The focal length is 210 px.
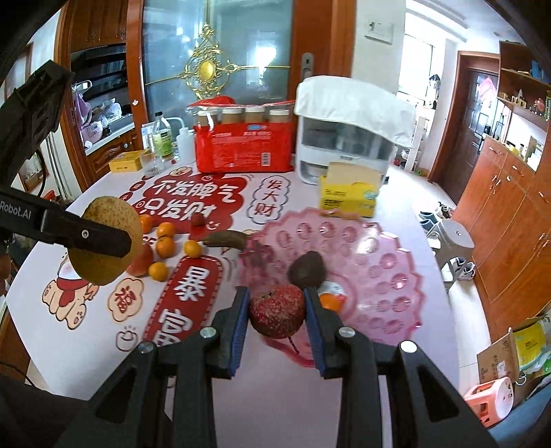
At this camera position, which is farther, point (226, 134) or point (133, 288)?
point (226, 134)

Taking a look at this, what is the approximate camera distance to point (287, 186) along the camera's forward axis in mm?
563

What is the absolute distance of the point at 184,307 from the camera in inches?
11.66

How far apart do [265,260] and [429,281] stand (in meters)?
0.335

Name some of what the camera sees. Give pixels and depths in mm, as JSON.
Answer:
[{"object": "small red hawthorn fruit", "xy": [277, 310], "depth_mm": 99}, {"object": "pink plate", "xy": [379, 276], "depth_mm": 320}]

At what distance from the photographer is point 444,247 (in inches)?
38.05

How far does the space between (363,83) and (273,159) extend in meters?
0.336

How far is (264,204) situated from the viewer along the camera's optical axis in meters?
0.495

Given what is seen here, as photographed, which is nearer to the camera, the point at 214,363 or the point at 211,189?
the point at 214,363

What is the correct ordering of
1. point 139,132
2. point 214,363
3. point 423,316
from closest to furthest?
point 214,363
point 423,316
point 139,132

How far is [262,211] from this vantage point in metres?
0.475

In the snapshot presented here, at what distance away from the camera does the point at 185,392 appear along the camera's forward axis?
0.047 m

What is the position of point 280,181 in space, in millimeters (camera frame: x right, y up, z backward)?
(13, 157, -578)

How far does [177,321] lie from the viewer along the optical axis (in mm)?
278

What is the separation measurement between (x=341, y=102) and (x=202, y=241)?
42.3 cm

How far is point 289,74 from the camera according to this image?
0.524 meters

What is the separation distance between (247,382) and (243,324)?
19.5 cm

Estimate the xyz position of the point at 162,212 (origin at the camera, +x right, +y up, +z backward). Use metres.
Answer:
(-0.280, 0.061, -0.465)
